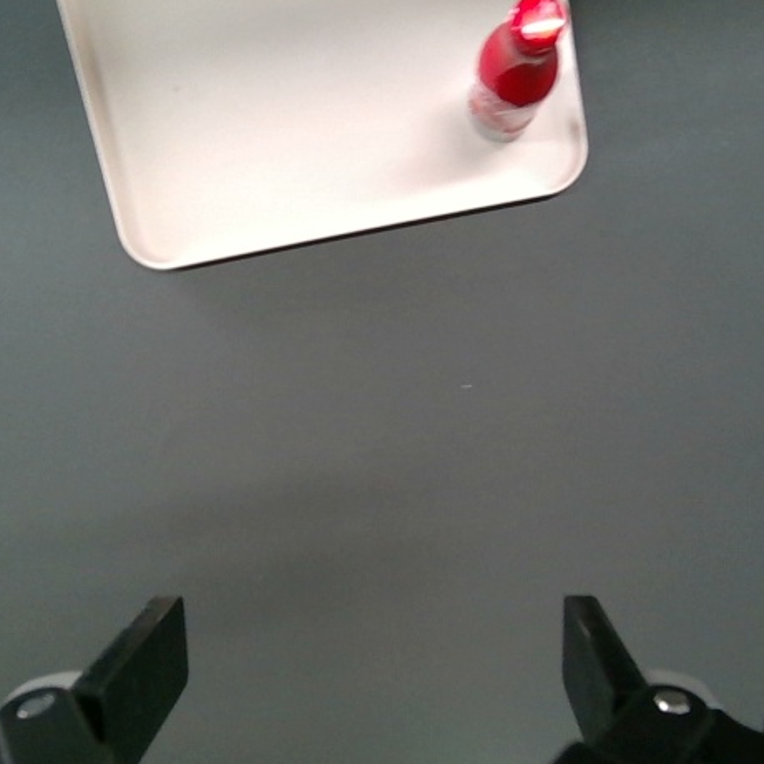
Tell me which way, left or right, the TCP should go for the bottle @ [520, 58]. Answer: right
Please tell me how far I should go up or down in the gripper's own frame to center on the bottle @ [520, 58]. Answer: 209 millimetres up
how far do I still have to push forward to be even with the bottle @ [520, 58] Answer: 228 millimetres
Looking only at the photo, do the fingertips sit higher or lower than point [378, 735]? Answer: higher
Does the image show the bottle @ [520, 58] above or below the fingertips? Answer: above
